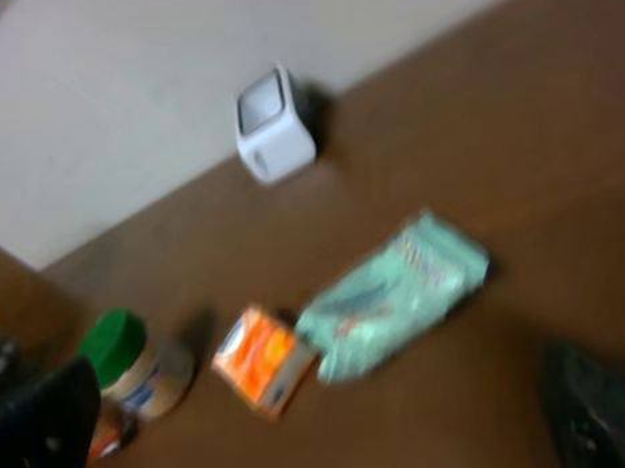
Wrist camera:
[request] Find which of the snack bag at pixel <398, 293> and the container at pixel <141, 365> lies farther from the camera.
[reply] The container.
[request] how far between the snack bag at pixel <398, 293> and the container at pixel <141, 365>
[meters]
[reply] 0.220 meters.
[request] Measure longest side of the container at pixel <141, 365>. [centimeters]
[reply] 9.5 centimeters.
